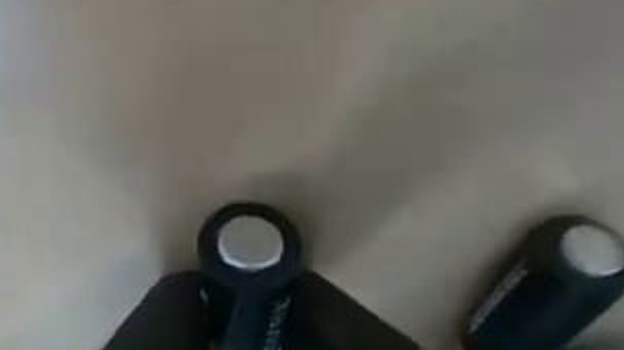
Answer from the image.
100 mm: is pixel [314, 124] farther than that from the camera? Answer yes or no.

no

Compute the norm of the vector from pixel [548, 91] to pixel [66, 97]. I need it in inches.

Straight line: 2.0 in.

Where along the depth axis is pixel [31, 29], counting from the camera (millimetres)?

I'd estimate 57 mm.

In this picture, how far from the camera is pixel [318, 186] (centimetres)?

Depth: 8.3 cm.

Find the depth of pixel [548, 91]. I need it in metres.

I'd estimate 0.078 m.

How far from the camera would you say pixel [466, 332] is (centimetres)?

Around 12.2 cm.

